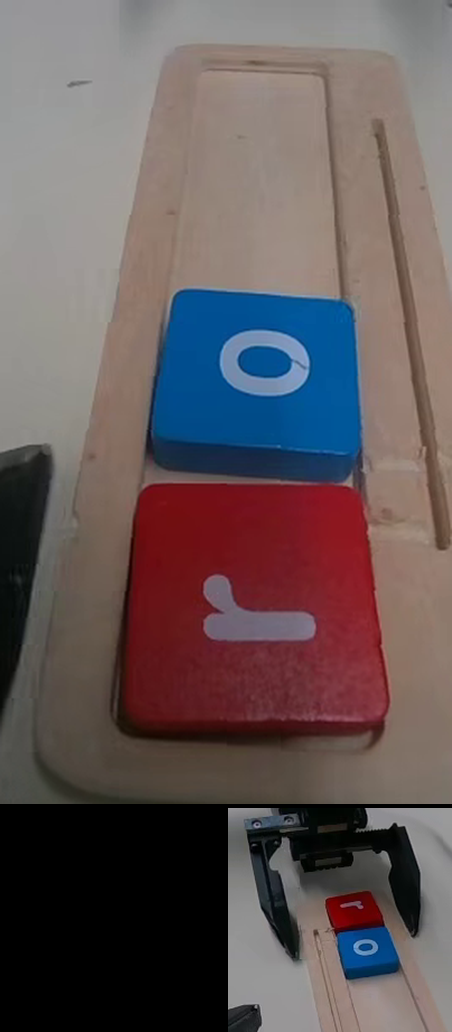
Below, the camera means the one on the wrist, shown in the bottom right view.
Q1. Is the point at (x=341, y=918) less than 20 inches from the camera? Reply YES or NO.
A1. YES

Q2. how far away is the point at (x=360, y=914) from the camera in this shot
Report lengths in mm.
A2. 272 millimetres

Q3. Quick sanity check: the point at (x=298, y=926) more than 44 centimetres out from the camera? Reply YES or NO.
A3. NO

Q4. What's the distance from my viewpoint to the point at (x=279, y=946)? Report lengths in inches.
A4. 11.3 inches

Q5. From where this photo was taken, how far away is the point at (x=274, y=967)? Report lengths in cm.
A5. 27.1 centimetres

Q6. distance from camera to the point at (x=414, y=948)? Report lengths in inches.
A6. 10.9 inches

